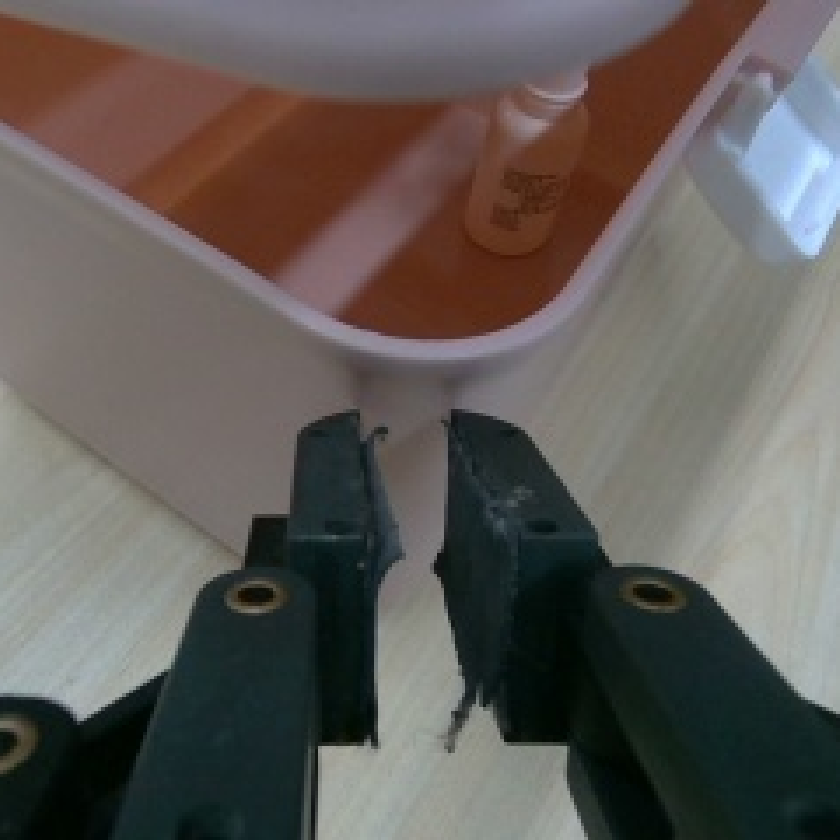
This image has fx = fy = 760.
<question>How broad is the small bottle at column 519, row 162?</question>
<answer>Approximately 2.9 cm.</answer>
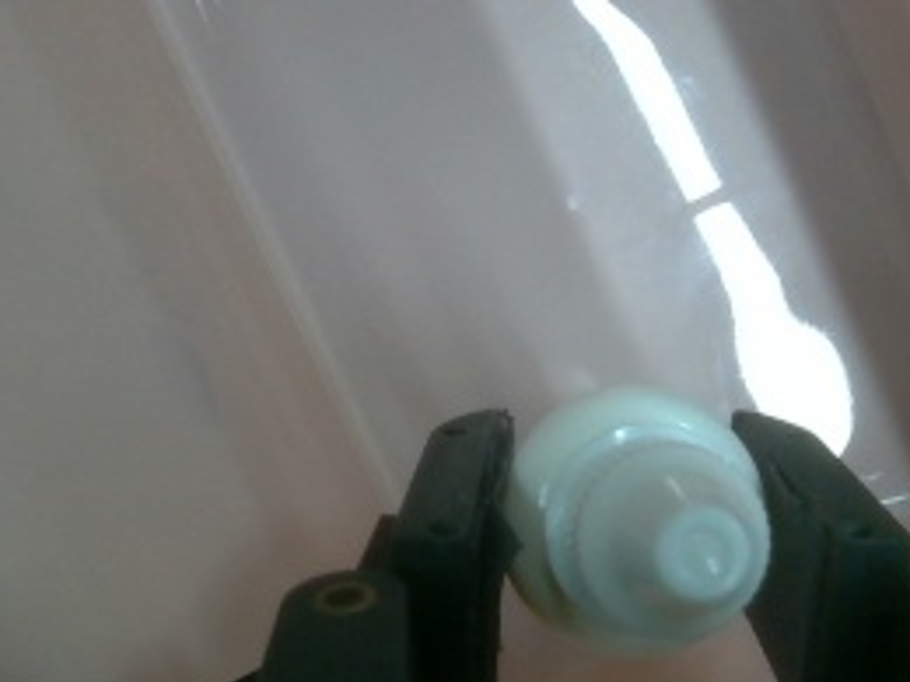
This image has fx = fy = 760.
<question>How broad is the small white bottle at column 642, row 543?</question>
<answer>Approximately 2.8 cm.</answer>
